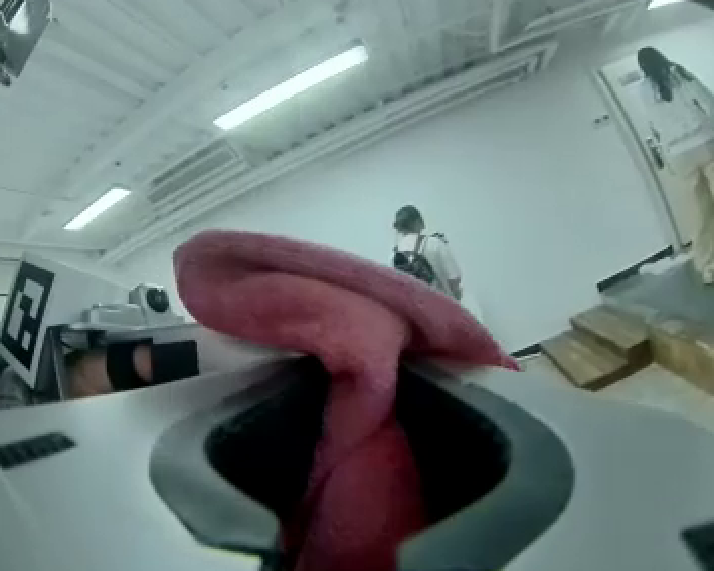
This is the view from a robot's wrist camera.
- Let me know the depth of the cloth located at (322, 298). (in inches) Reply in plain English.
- From the lens, the cloth located at (322, 298) is about 3.7 in away.
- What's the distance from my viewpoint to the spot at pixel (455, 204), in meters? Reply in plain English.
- The spot at pixel (455, 204) has a depth from the camera of 2.798 m.
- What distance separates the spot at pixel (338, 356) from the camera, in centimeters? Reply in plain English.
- The spot at pixel (338, 356) has a depth from the camera of 9.4 cm.
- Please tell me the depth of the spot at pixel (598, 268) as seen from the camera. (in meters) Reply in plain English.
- Seen from the camera, the spot at pixel (598, 268) lies at a depth of 2.504 m.
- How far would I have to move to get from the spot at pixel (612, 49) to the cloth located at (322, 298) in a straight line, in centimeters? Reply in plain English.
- The distance separating the spot at pixel (612, 49) and the cloth located at (322, 298) is roughly 425.0 cm.
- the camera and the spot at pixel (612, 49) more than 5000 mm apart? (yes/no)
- no
